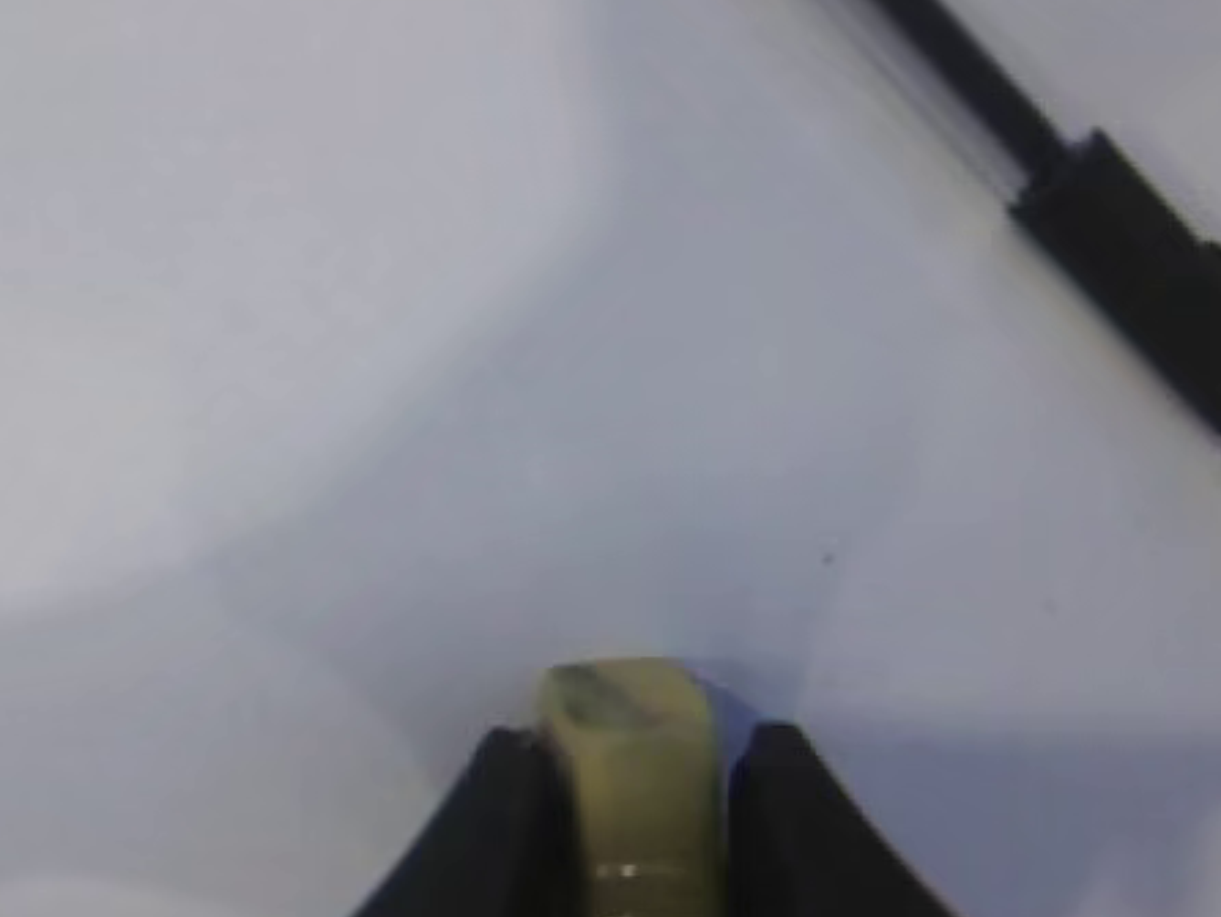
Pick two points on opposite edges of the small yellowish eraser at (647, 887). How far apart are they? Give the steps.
True size ≈ 1.1 cm
Endpoints: (579, 898), (722, 877)
Size in pixels = √((722 − 579)² + (898 − 877)²) = 145 px
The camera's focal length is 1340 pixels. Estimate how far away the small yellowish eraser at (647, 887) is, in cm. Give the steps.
Depth = focal length × true size ÷ size in pixels = 1340 × 1.1 ÷ 145 = 10.2 cm
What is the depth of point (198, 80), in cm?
11.4
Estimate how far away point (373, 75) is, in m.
0.116
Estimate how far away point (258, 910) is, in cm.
12.2
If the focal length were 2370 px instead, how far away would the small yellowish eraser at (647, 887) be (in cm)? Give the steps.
Depth = focal length × true size ÷ size in pixels = 2370 × 1.1 ÷ 145 = 18.0 cm
